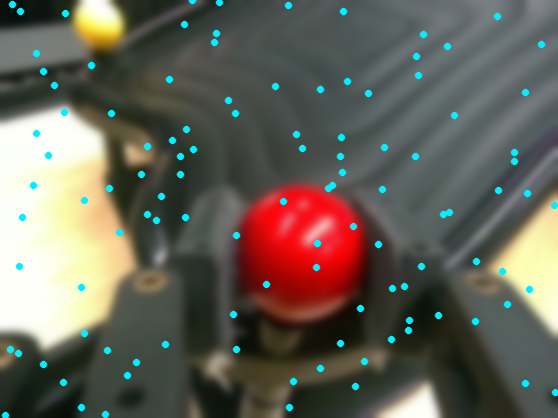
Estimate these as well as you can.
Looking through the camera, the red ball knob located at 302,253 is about 81 mm away.
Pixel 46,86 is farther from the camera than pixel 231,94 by 1646 mm.
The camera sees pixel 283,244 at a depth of 82 mm.
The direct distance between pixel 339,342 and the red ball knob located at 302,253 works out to 54 mm.
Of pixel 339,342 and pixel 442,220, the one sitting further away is pixel 442,220.
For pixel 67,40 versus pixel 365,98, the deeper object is pixel 67,40.
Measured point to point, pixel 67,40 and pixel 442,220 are 1863 mm apart.
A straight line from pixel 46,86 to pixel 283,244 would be 2238 mm long.
